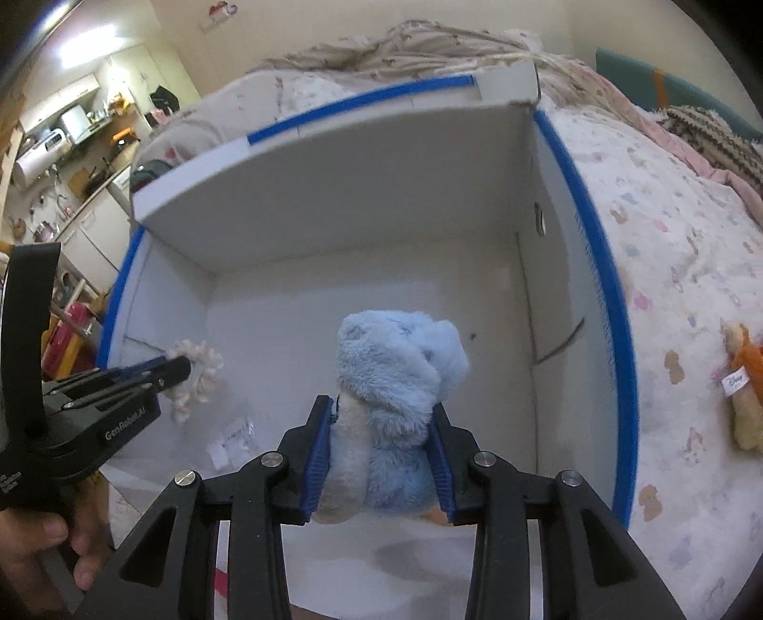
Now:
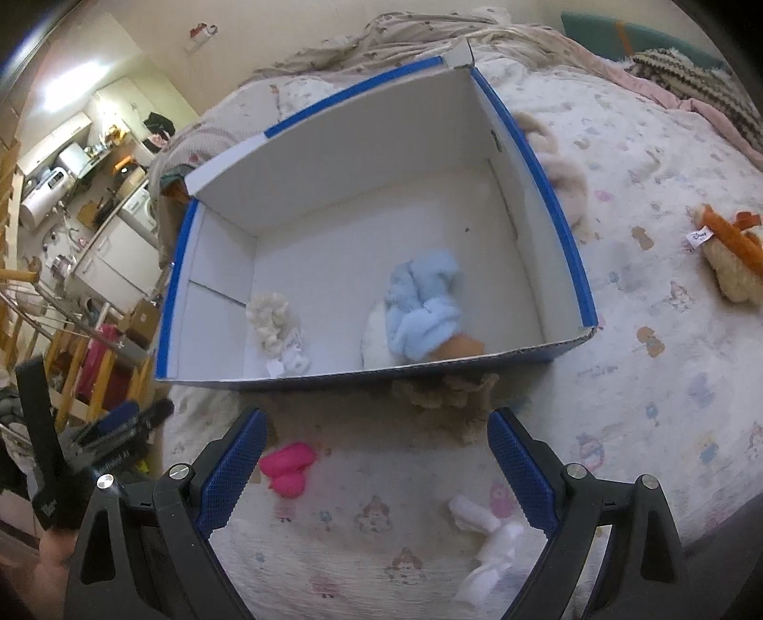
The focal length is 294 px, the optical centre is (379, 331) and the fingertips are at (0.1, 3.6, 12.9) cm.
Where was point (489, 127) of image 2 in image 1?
[538, 194]
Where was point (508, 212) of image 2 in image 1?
[530, 320]
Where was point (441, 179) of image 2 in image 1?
[451, 247]
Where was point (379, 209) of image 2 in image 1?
[365, 275]
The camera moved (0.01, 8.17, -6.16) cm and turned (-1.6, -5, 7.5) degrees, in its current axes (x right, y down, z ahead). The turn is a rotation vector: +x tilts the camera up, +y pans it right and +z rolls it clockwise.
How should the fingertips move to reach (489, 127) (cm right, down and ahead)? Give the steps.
In image 1: (538, 194)
Lens distortion: too large to triangulate
Depth by eye ≈ 20.9 cm
Right of the camera ≈ 10.1 cm
Down from the camera ≈ -18.8 cm
From the fingertips = (right, down, depth) − fingertips = (10.1, -18.8, 20.9) − (0.1, 3.6, 12.9) = (10.0, -22.4, 8.0) cm
Is that point where the fingertips would close? no
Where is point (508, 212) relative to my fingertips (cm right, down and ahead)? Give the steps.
In image 1: (530, 320)
Lens distortion: too large to triangulate
Depth by eye ≈ 23.8 cm
Right of the camera ≈ 12.0 cm
Down from the camera ≈ -11.0 cm
From the fingertips = (right, down, depth) − fingertips = (12.0, -11.0, 23.8) − (0.1, 3.6, 12.9) = (11.9, -14.6, 10.9) cm
Is that point where the fingertips would close? no
